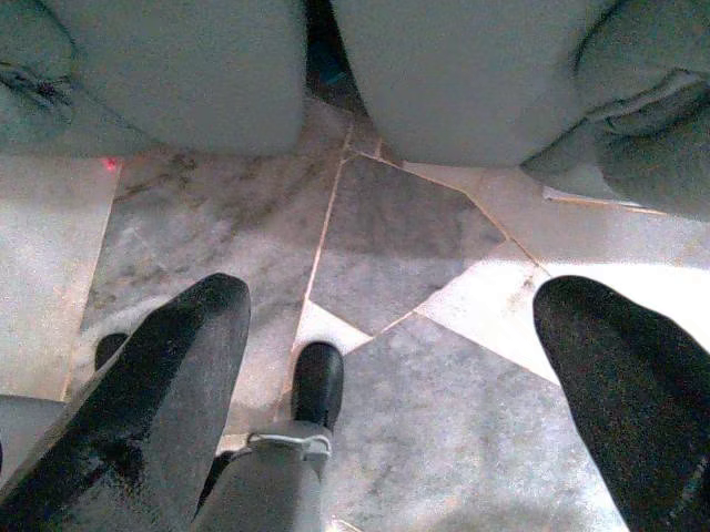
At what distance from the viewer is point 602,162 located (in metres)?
0.347

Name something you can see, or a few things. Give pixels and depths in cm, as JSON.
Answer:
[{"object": "floor tiles", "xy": [399, 234], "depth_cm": 63.2}]

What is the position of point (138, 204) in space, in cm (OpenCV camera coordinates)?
(-31.3, -8.3, 64.5)

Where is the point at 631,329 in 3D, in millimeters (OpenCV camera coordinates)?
(45, 11, 73)

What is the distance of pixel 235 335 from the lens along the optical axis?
0.304 feet

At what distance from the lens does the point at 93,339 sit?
64.1cm

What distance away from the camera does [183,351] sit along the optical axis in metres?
0.067

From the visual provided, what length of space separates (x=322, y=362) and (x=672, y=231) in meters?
0.518

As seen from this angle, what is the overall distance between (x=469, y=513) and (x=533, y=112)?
1.762 feet

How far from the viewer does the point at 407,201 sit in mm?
633

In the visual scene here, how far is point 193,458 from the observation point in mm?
71

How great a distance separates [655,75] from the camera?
21.6cm

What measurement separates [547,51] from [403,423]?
505 millimetres

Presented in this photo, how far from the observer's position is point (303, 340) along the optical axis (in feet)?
2.067

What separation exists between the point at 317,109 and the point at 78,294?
0.435 metres

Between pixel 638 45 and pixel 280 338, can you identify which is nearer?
pixel 638 45

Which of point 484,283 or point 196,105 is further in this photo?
point 484,283
